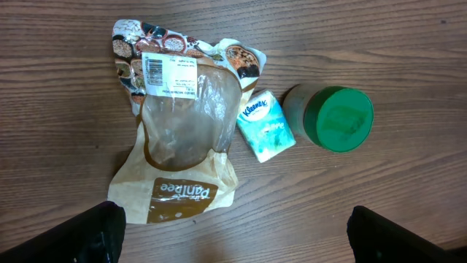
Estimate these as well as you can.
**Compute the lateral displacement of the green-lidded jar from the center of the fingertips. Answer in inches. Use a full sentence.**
Measured sideways from the fingers, the position of the green-lidded jar is 3.7 inches right.

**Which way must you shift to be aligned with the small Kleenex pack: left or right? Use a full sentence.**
Aligning the TCP with the small Kleenex pack requires a shift to the right.

